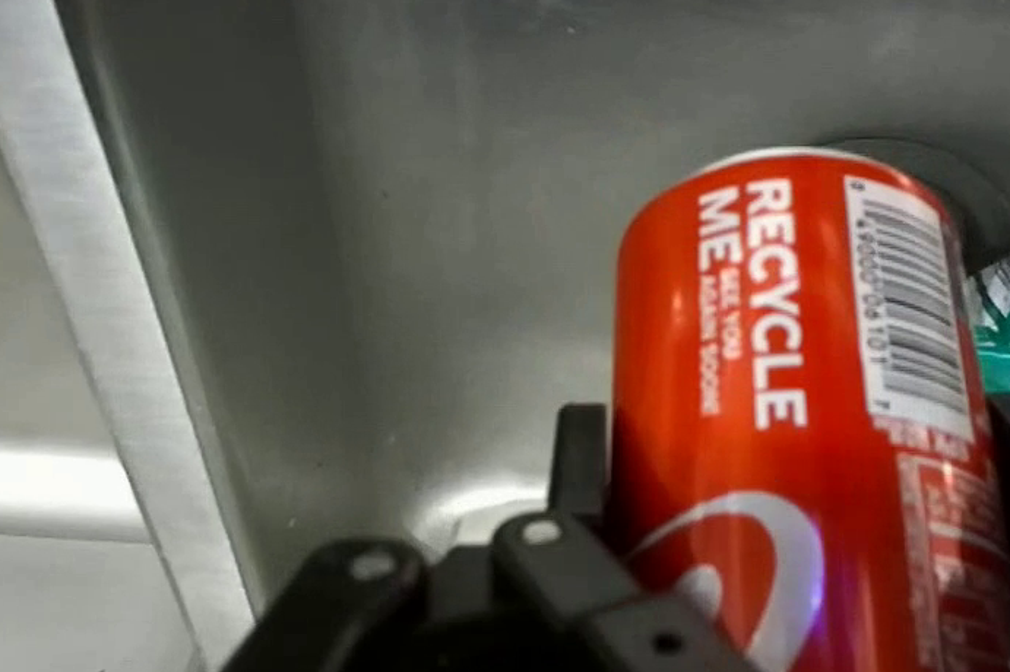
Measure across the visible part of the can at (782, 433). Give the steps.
Actual span ≈ 5.2 cm
Edge pixels: (612, 462), (982, 401)
Span in the image = √((982 − 612)² + (462 − 401)²) = 375 px
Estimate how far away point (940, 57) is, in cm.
31.6
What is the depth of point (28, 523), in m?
0.441
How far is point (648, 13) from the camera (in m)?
0.313
